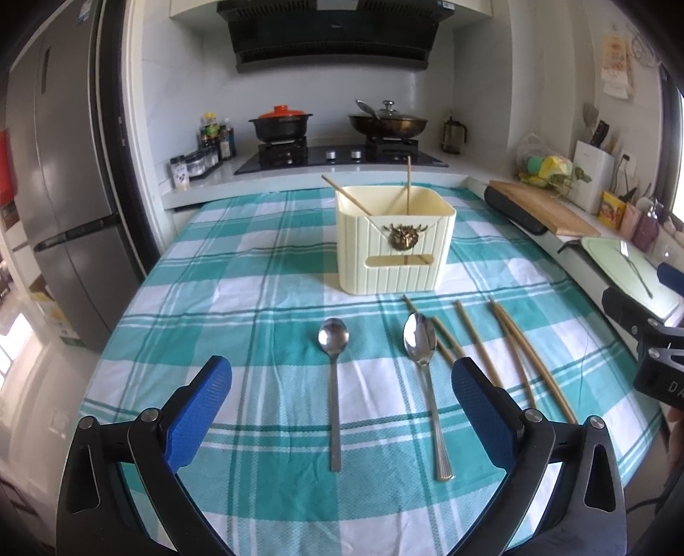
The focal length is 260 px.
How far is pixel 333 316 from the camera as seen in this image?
354mm

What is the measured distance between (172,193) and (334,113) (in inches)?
33.03

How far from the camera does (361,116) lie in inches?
32.77

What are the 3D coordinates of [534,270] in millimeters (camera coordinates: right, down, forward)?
(388, -25, 424)

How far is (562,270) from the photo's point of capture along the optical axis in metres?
0.41

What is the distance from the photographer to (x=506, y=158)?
800 mm

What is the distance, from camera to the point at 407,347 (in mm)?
300

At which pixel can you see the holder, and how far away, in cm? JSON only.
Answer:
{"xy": [395, 248], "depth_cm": 33.8}

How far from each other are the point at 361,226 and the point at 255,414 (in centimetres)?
24.7

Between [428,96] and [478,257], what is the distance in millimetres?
1097

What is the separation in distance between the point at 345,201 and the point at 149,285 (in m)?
0.40

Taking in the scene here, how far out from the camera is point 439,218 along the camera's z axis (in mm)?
316

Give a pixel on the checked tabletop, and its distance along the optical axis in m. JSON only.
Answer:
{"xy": [213, 300], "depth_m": 0.381}

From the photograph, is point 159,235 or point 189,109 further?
point 189,109

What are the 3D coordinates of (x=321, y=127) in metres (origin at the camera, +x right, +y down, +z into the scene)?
(-0.089, -0.762, 1.134)

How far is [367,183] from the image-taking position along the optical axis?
761mm

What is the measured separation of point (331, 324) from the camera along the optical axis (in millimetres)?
313

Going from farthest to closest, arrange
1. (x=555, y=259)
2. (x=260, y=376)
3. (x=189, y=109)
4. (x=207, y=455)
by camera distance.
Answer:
(x=189, y=109), (x=555, y=259), (x=260, y=376), (x=207, y=455)

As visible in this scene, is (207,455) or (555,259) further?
(555,259)
